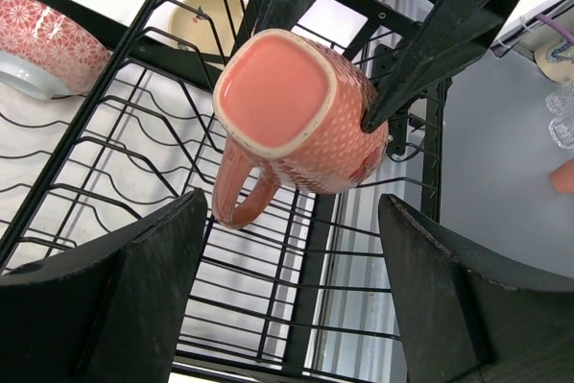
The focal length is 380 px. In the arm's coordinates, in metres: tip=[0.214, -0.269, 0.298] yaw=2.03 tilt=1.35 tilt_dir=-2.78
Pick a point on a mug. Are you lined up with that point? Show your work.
Mug: pixel (291, 100)
Spot straight below the gripper: (195, 281)
Error right in the picture ~ -0.006 m, after correcting for the viewing angle (in raw pixels, the point is right of the landing spot)
Error up in the picture ~ 0.037 m
Picture right, in the arm's axes = (cos(yaw), sin(yaw)) = (cos(2.03), sin(2.03)) = (-0.443, 0.896)
Picture up, in the arm's axes = (-sin(yaw), cos(yaw)) = (-0.896, -0.443)
Move = error right * picture right + error up * picture up = -0.006 * (-0.443, 0.896) + 0.037 * (-0.896, -0.443) = (-0.030, -0.022) m
Target = tip + move = (0.214, -0.269) + (-0.030, -0.022) = (0.184, -0.291) m
Distance to move = sqrt((-0.030)**2 + (-0.022)**2) = 0.037 m
Lined up (within 0.02 m)? 0.037 >= 0.02, so no
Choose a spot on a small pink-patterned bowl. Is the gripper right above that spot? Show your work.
Small pink-patterned bowl: pixel (52, 59)
Spot straight below the gripper: (195, 281)
Error right in the picture ~ -0.155 m
Error up in the picture ~ 0.162 m
Picture right, in the arm's axes = (cos(yaw), sin(yaw)) = (cos(2.03), sin(2.03)) = (-0.443, 0.896)
Picture up, in the arm's axes = (-sin(yaw), cos(yaw)) = (-0.896, -0.443)
Move = error right * picture right + error up * picture up = -0.155 * (-0.443, 0.896) + 0.162 * (-0.896, -0.443) = (-0.076, -0.211) m
Target = tip + move = (0.214, -0.269) + (-0.076, -0.211) = (0.138, -0.480) m
Distance to move = sqrt((-0.076)**2 + (-0.211)**2) = 0.224 m
Lined up (within 0.02 m)? 0.224 >= 0.02, so no
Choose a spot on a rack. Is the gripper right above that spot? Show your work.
Rack: pixel (111, 153)
Spot straight below the gripper: (195, 281)
Error right in the picture ~ -0.103 m
Error up in the picture ~ 0.120 m
Picture right, in the arm's axes = (cos(yaw), sin(yaw)) = (cos(2.03), sin(2.03)) = (-0.443, 0.896)
Picture up, in the arm's axes = (-sin(yaw), cos(yaw)) = (-0.896, -0.443)
Move = error right * picture right + error up * picture up = -0.103 * (-0.443, 0.896) + 0.120 * (-0.896, -0.443) = (-0.062, -0.145) m
Target = tip + move = (0.214, -0.269) + (-0.062, -0.145) = (0.152, -0.414) m
Distance to move = sqrt((-0.062)**2 + (-0.145)**2) = 0.158 m
Lined up (within 0.02 m)? 0.158 >= 0.02, so no
